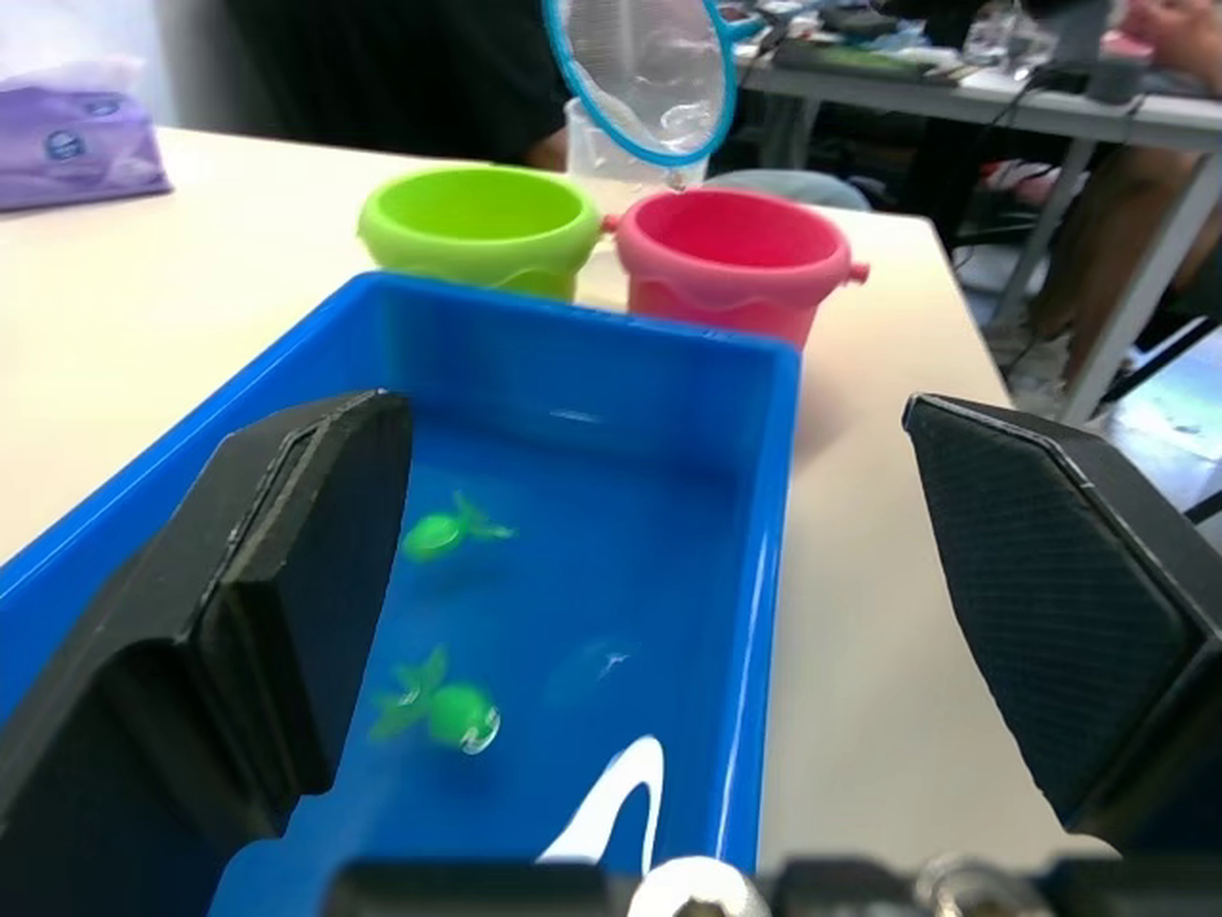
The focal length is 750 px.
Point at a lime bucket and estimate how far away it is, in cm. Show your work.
Pixel: (531, 239)
Edge pixels: (363, 206), (594, 242)
Apparent size = √((594 - 363)² + (242 - 206)²) = 234 px
True size ≈ 11.3 cm
Distance from the camera = focal length · true size / apparent size = 750 · 11.3 / 234 = 36.2 cm
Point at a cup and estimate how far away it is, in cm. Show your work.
Pixel: (753, 272)
Edge pixels: (615, 236), (841, 285)
Apparent size = √((841 - 615)² + (285 - 236)²) = 231 px
True size ≈ 11.1 cm
Distance from the camera = focal length · true size / apparent size = 750 · 11.1 / 231 = 36.0 cm
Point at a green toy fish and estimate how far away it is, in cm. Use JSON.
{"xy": [464, 721], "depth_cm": 21.4}
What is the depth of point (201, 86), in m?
0.852
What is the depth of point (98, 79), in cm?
58.3
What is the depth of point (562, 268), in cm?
35.8
